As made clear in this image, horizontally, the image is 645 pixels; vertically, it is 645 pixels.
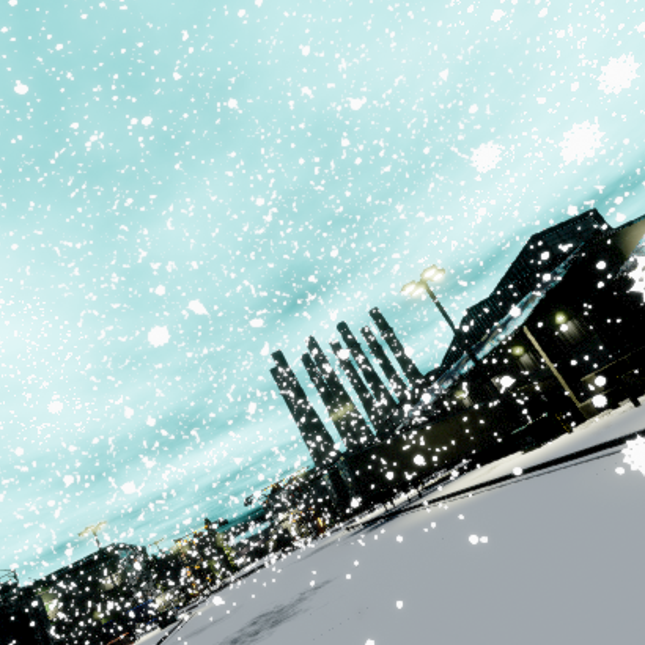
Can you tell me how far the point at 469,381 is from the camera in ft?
144

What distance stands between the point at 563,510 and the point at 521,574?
307cm

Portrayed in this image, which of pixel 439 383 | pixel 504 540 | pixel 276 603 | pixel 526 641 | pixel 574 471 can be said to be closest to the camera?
pixel 526 641

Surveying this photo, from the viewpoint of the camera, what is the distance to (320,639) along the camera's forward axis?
27.9 feet

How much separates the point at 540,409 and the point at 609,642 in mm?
32157

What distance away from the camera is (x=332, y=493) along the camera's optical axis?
34.9 meters

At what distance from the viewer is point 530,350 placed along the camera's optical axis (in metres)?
35.9

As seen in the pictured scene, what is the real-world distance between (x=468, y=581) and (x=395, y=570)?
4.58 m

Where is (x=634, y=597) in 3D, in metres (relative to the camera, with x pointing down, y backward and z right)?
(2.42, -4.37, 2.71)

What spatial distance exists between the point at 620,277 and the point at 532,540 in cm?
2369

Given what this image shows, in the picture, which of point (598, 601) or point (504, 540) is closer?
point (598, 601)

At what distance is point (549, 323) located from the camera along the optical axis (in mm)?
33490

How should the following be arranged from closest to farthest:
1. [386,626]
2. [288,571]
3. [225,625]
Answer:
[386,626], [225,625], [288,571]

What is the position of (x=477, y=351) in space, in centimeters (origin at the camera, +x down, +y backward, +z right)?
(226, -3546, 1041)

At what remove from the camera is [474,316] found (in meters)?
40.2

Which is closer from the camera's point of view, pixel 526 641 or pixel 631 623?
pixel 631 623

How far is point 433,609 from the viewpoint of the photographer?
22.8 feet

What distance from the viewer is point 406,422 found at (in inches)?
1710

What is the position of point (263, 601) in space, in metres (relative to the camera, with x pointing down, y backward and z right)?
(12.01, -20.06, -2.55)

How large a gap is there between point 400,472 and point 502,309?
46.9 feet

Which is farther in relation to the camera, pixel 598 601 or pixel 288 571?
pixel 288 571

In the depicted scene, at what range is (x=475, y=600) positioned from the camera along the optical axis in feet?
21.1

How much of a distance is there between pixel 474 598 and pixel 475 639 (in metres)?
1.54
